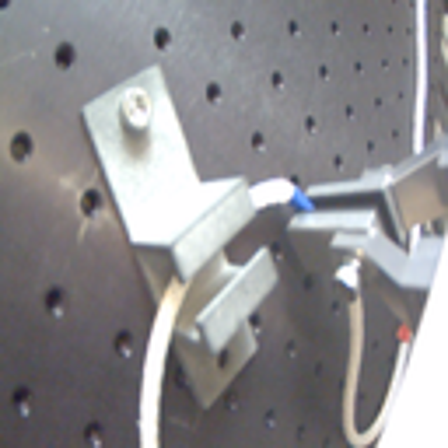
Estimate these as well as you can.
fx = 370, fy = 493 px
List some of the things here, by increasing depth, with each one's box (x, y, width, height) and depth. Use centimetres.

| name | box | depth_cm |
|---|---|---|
| silver metal bracket | [84, 66, 192, 340] | 10.0 |
| white cable | [140, 276, 49, 172] | 10.1 |
| metal screw | [119, 88, 31, 45] | 10.7 |
| white cable | [343, 294, 67, 154] | 19.7 |

